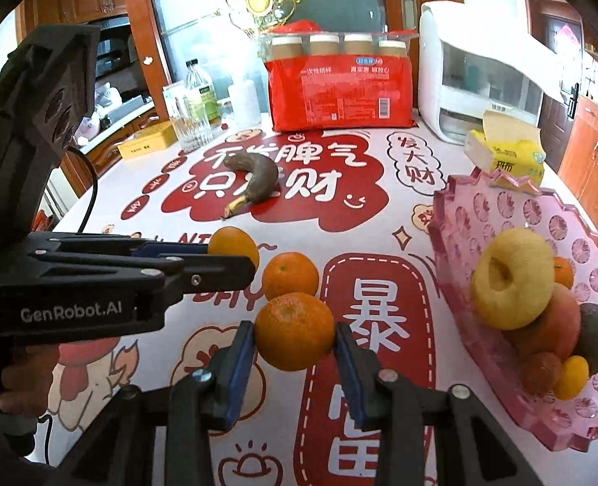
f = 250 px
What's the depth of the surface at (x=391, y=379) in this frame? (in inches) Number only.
2.8

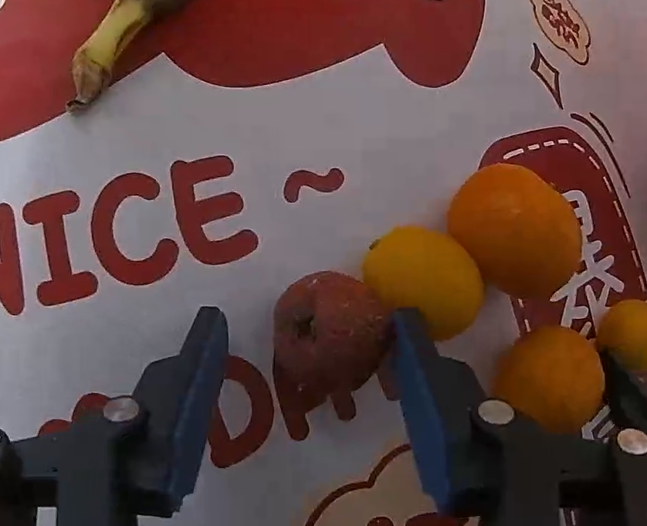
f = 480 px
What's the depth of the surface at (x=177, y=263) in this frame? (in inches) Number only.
5.1

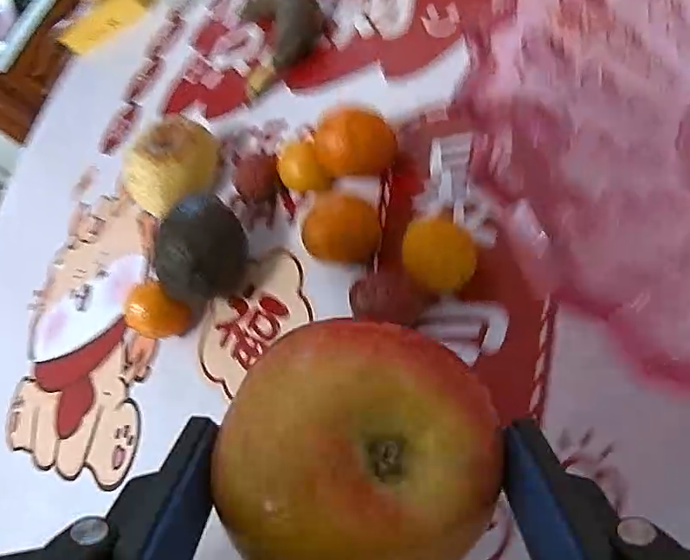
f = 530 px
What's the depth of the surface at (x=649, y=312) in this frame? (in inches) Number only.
7.5

